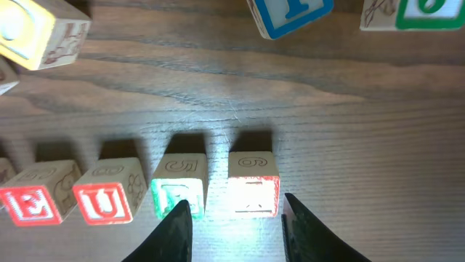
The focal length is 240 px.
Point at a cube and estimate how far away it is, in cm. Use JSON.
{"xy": [110, 188], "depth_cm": 13.7}
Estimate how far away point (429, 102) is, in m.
0.147
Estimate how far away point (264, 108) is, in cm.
14.9
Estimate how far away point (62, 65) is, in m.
0.129
